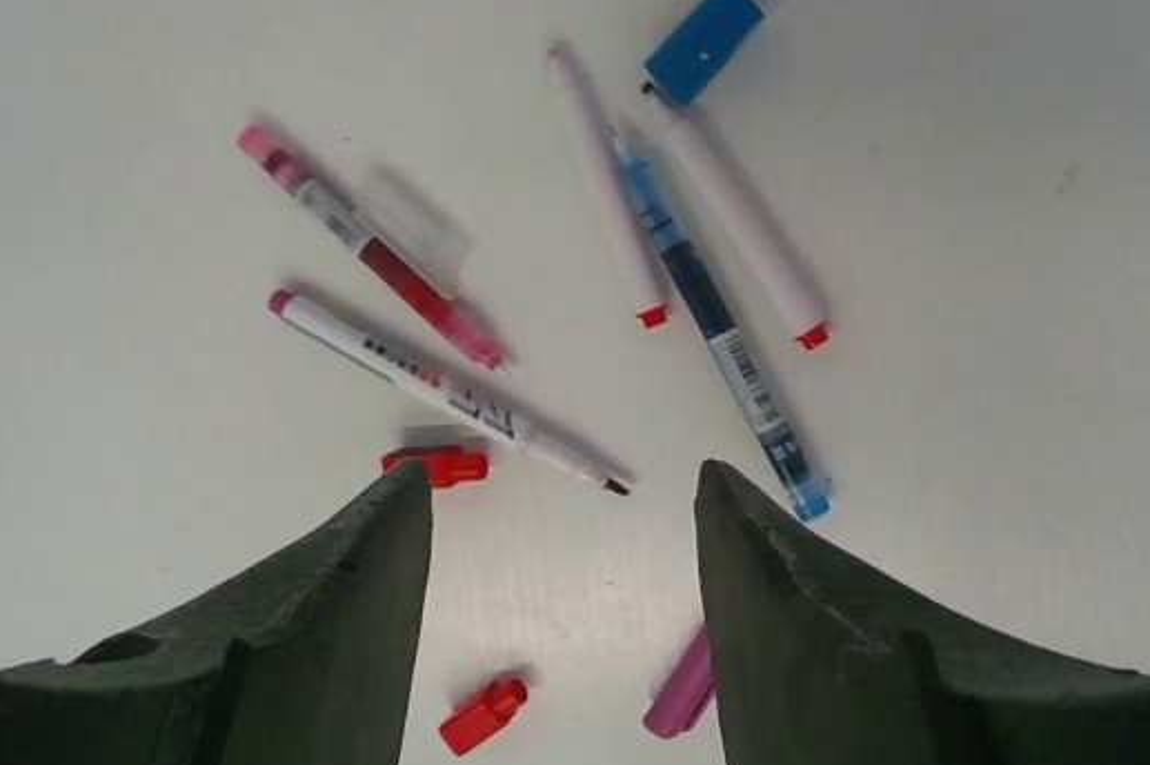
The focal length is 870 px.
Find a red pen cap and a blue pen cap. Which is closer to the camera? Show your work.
Red pen cap: at (499, 703), depth ≈ 28.6 cm
Blue pen cap: at (726, 16), depth ≈ 22.1 cm
Comparison: 22.1 < 28.6
Closer: blue pen cap
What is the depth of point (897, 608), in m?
0.09
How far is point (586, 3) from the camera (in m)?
0.24
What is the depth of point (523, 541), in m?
0.28
